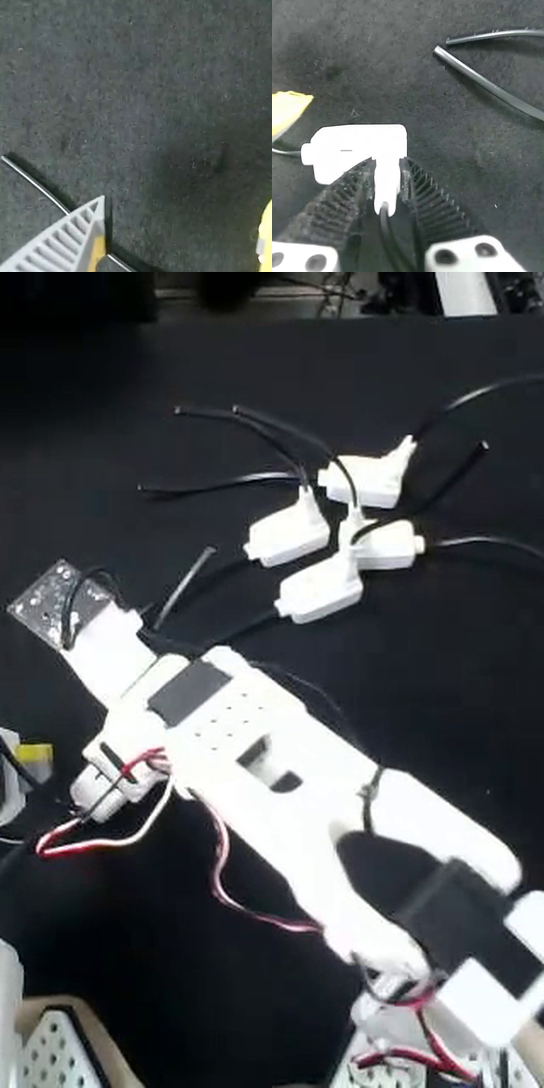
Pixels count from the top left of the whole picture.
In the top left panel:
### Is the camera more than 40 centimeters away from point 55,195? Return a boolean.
False

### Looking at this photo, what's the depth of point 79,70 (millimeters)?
157 millimeters.

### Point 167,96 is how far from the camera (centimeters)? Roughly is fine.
16 centimeters.

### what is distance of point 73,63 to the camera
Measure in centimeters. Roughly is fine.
16 centimeters.

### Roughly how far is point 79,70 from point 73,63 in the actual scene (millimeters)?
4 millimeters.

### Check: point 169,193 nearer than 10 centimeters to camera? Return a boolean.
False

